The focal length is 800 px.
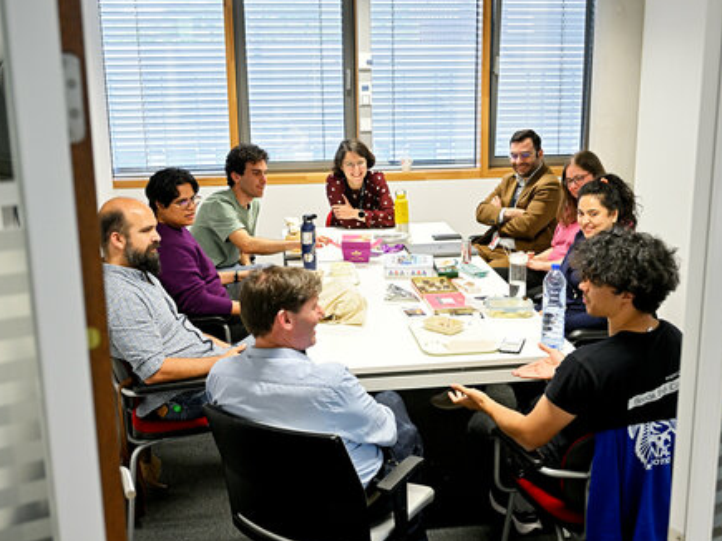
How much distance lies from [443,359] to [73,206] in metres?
2.19

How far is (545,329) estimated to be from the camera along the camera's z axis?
3.18 metres

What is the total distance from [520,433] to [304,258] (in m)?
2.02

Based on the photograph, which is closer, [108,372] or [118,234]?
[108,372]

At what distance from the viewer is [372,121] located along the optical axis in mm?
6659

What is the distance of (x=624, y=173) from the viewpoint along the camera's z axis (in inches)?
230

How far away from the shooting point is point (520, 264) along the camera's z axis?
3783mm

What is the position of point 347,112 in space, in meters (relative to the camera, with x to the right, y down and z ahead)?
(-0.11, -1.32, 6.61)

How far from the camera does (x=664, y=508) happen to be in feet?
7.54

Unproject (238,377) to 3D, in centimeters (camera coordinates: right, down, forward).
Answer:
(-36, 31, 237)

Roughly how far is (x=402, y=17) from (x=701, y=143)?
557cm

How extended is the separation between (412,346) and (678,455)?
1.85 meters

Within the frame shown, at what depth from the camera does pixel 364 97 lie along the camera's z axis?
253 inches

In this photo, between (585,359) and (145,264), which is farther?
(145,264)

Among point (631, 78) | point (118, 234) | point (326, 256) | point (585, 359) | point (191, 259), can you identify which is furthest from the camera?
point (631, 78)

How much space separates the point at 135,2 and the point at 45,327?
19.4ft

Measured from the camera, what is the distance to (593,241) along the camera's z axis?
2.47 m

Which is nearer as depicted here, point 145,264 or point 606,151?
point 145,264

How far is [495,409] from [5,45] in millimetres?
1999

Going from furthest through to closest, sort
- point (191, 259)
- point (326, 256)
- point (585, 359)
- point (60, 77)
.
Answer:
point (326, 256) > point (191, 259) > point (585, 359) > point (60, 77)

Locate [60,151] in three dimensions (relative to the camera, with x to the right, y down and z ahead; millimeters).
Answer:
(-337, -134, 916)

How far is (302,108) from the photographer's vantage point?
658cm

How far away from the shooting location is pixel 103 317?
1007 mm
